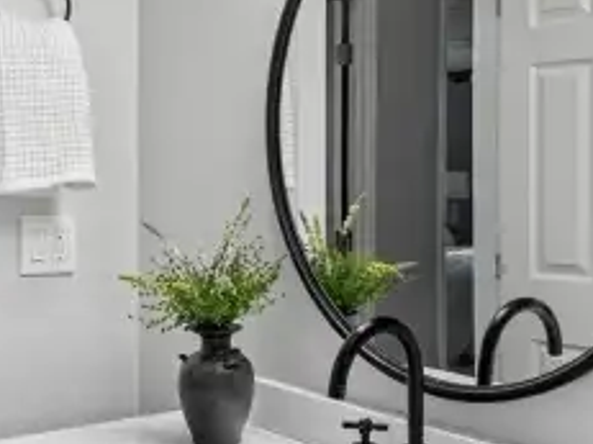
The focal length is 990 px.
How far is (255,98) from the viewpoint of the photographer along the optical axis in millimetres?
1776

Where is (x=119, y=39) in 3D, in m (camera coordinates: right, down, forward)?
(-0.37, -0.38, 2.03)

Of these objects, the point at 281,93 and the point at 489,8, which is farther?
the point at 281,93

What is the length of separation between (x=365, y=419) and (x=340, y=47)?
59cm

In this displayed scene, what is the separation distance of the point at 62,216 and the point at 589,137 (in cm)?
111

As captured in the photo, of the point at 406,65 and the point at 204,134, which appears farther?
the point at 204,134

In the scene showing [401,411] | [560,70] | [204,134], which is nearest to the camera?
[560,70]

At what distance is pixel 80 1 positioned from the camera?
1.97m

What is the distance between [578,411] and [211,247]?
2.72 ft

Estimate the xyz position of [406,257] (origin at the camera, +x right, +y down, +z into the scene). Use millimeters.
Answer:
(166, 54, 1505)

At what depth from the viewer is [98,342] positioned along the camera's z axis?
2.03m

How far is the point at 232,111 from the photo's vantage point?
1.82 meters

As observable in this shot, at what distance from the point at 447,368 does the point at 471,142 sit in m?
0.32

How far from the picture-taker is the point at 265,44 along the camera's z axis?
5.73 feet

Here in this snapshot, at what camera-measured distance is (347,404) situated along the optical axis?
1579mm

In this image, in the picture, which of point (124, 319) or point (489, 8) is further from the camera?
point (124, 319)

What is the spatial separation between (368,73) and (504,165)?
320mm

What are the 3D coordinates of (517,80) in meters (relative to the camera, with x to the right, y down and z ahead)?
(0.29, -0.19, 1.33)

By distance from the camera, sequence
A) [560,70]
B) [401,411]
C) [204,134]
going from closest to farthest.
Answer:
[560,70], [401,411], [204,134]

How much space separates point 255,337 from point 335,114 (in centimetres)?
44

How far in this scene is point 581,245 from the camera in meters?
1.25

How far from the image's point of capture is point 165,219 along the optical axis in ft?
6.55

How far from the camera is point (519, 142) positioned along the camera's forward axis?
1328mm
